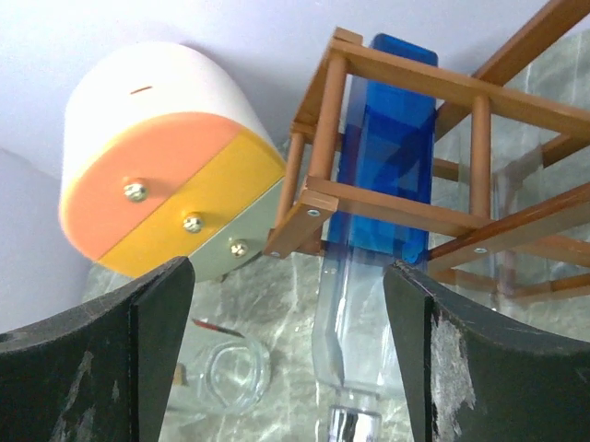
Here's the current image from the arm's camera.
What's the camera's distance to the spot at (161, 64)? Somewhere near 42.3 centimeters.
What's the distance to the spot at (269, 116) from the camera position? That's 58.7 centimeters.
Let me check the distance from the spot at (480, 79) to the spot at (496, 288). It comes to 15.1 centimeters.
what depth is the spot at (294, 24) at Looks like 45.0 centimeters.
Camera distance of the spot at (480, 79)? Close to 27.4 centimeters.
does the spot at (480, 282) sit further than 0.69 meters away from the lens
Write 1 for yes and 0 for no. 0
